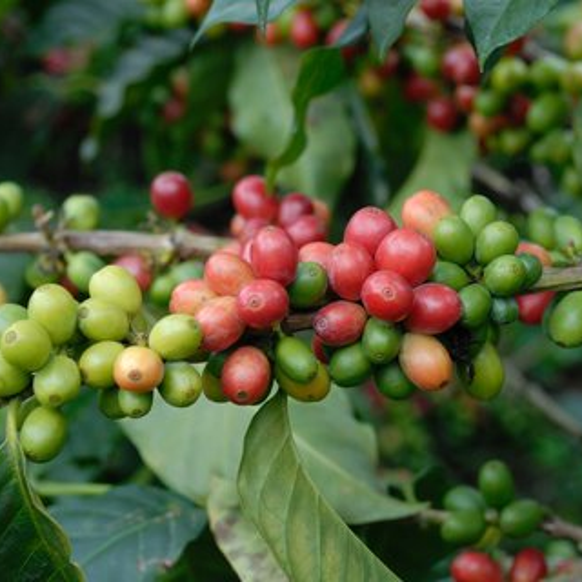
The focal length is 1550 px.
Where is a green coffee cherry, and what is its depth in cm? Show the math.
Position in the image: (42, 433)
Endpoints: (35, 461), (51, 408)
Apparent span = √((51 − 35)² + (461 − 408)²) = 55 px
True span ≈ 1.4 cm
Depth = focal length × true span / apparent span = 1550 × 1.4 / 55 = 39.5 cm
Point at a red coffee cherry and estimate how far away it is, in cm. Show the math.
Position in the image: (406, 255)
Endpoints: (379, 246), (433, 264)
Apparent span = √((433 − 379)² + (264 − 246)²) = 57 px
True span ≈ 1.4 cm
Depth = focal length × true span / apparent span = 1550 × 1.4 / 57 = 38.1 cm
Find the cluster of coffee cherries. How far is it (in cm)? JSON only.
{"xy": [84, 355], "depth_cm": 38.8}
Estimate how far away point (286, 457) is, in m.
0.41
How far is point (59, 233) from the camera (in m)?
0.49
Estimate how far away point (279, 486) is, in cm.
40.3
